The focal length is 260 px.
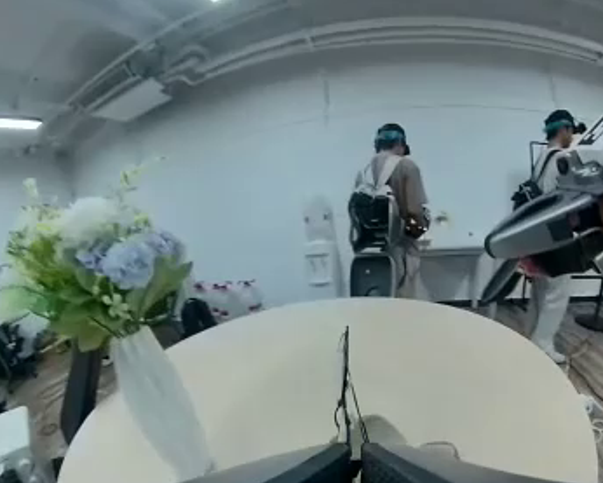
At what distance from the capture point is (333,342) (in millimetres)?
597

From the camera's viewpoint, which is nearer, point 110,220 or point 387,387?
point 110,220

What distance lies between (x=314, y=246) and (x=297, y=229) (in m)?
0.337

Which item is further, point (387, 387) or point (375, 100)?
point (375, 100)

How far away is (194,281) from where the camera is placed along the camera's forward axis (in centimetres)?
330.4

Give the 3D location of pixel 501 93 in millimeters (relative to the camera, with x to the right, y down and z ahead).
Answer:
(1936, -1687, 2235)

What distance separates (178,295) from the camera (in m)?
3.362

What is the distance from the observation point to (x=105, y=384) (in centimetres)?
200.0

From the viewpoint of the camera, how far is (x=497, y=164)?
2298 mm

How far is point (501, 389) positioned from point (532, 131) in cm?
311.6

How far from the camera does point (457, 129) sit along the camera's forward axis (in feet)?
7.872

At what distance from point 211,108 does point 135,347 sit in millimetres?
3425

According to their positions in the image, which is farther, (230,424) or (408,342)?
(408,342)

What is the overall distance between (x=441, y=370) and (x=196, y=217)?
3.265 m

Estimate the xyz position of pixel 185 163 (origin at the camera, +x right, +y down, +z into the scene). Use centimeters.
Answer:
(-139.5, -98.1, 323.1)

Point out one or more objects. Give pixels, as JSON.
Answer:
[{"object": "glasses", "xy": [345, 377]}]

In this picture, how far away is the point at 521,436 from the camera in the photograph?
20.5 cm

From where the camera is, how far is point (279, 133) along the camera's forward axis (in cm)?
289.6
